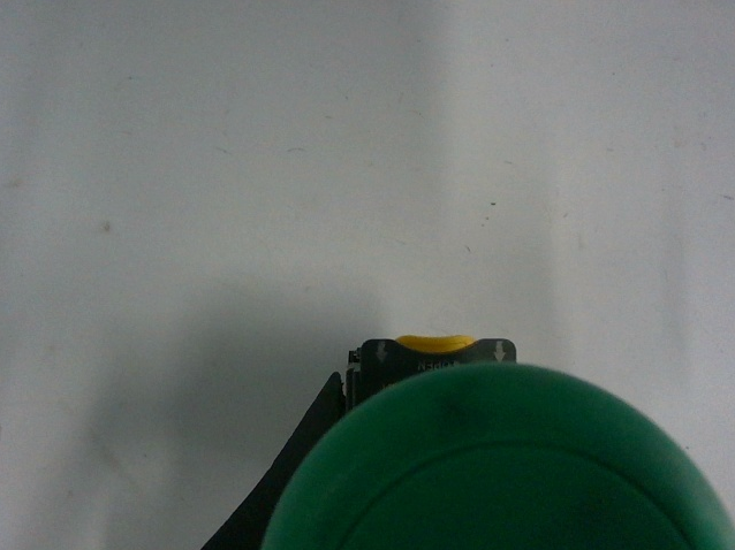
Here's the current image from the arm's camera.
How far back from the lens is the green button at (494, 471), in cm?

~5.5 cm

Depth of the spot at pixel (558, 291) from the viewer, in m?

~0.119 m

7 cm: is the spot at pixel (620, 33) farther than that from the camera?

yes

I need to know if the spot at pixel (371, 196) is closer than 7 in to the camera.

yes

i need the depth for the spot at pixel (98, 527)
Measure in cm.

~10.3 cm

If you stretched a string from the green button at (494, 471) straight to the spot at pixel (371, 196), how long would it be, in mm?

~80 mm

